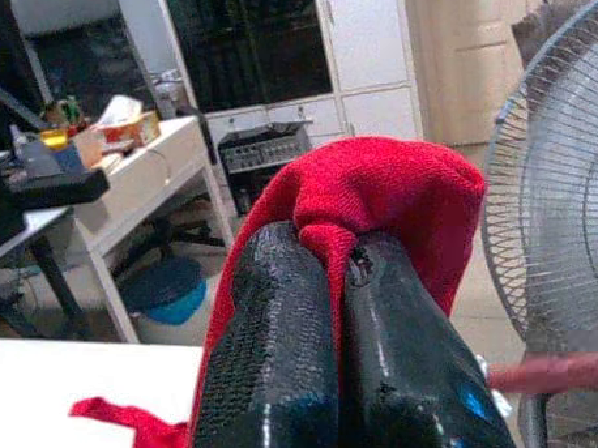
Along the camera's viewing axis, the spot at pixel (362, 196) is 0.083 m out.
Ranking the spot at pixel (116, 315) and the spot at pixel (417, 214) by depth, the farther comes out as the spot at pixel (116, 315).
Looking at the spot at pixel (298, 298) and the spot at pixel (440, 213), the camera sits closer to the spot at pixel (298, 298).
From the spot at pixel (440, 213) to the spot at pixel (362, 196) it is 0.015 m.
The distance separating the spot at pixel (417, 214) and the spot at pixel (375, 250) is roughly 0.012 m.
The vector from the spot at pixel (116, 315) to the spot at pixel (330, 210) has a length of 1.110 m.
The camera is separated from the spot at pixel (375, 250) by 0.080 m.
